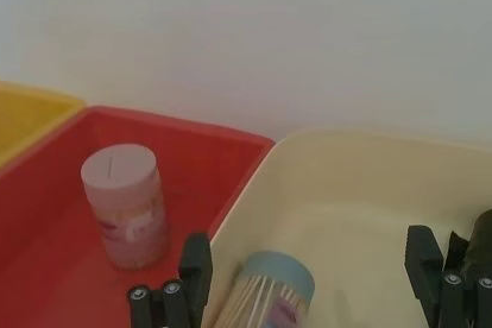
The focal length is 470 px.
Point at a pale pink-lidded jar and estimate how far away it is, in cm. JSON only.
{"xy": [121, 176], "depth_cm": 29.8}
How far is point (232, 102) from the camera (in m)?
0.44
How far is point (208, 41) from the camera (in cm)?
41.9
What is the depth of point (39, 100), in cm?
42.4
